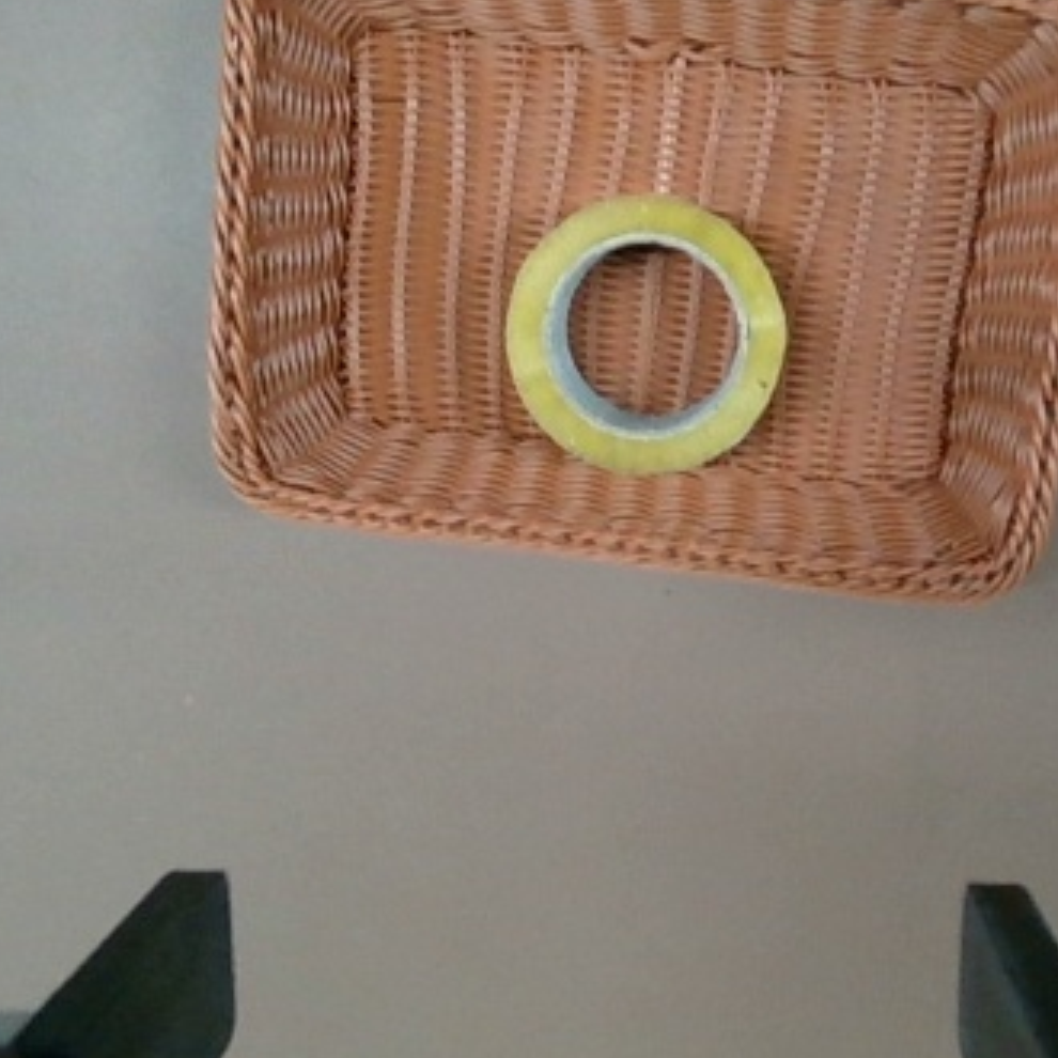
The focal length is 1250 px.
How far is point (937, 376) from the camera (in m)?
0.551
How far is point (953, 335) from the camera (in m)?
0.549
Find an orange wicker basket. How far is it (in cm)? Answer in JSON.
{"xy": [450, 75], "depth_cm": 53.5}
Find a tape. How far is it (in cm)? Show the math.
Position in the image: (607, 434)
Opposite edges: (508, 335), (783, 335)
Size in the image = 783 − 508 = 275 px
Physical size ≈ 11.2 cm
Depth = focal length × physical size / size in the image = 1250 × 11.2 / 275 = 50.9 cm
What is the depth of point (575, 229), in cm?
49.9
